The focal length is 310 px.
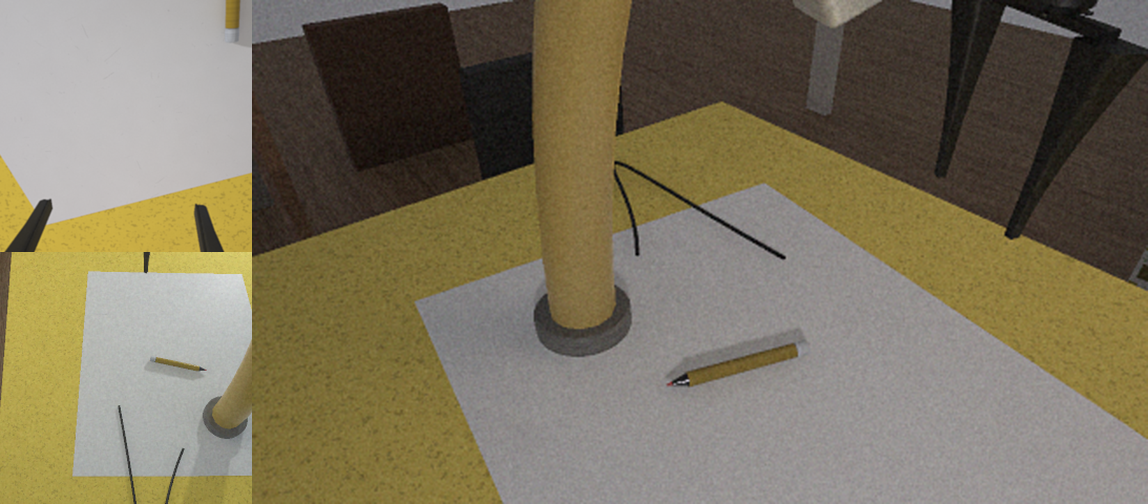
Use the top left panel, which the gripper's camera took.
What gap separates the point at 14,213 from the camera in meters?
0.425

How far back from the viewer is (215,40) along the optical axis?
30.9 cm

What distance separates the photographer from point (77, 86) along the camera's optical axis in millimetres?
342

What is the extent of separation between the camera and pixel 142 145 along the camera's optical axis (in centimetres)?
36.5

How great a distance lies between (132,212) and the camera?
16.11 inches

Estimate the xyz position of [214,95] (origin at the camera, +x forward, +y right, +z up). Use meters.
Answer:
(0.332, 0.097, 0.033)

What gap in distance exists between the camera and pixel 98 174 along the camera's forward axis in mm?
387

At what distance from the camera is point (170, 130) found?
13.94 inches

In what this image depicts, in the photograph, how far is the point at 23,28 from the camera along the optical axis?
32.2cm

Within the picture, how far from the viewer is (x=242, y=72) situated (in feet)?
1.048

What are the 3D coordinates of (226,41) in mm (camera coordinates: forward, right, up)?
(299, 98, 82)

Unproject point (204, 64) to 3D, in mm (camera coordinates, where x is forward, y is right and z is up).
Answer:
(320, 81, 64)
